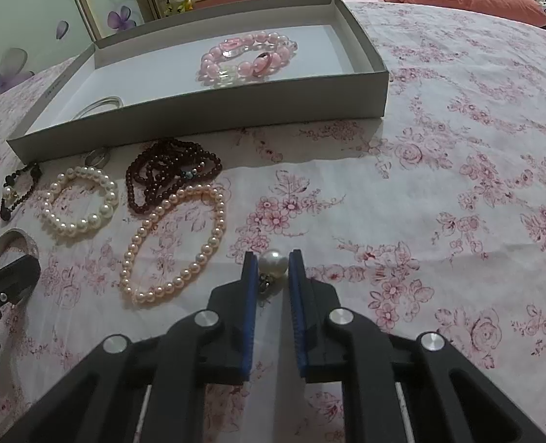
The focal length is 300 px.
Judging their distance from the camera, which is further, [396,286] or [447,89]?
[447,89]

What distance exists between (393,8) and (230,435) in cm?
46.7

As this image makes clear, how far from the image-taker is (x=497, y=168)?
0.144 m

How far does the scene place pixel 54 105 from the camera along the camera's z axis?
0.254 m

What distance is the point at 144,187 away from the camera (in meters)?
0.176

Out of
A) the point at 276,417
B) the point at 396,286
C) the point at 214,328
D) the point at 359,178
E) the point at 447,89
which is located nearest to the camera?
the point at 214,328

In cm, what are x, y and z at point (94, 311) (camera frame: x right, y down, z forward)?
(-9.3, 5.0, 13.3)

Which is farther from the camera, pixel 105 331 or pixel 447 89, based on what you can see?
pixel 447 89

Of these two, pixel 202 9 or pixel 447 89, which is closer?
pixel 447 89

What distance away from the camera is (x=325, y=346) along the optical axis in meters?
0.072

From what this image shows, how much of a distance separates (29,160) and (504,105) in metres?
0.428

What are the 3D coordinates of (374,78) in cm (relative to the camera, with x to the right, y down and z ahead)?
(6.1, -8.3, 15.5)

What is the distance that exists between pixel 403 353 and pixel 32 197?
272 millimetres

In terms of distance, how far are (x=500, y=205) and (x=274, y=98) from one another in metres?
0.148

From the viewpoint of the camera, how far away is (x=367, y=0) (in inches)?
43.59

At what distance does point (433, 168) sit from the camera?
152mm

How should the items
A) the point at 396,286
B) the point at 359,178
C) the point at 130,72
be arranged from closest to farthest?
the point at 396,286 → the point at 359,178 → the point at 130,72

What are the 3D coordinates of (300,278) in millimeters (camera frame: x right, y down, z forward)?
(9, 19, 99)

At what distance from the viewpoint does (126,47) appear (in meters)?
0.310

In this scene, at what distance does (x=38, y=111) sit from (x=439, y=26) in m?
0.477

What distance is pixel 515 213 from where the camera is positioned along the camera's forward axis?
4.97 inches

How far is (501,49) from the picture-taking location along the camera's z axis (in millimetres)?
229

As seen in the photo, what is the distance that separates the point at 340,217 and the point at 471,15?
1.406 ft
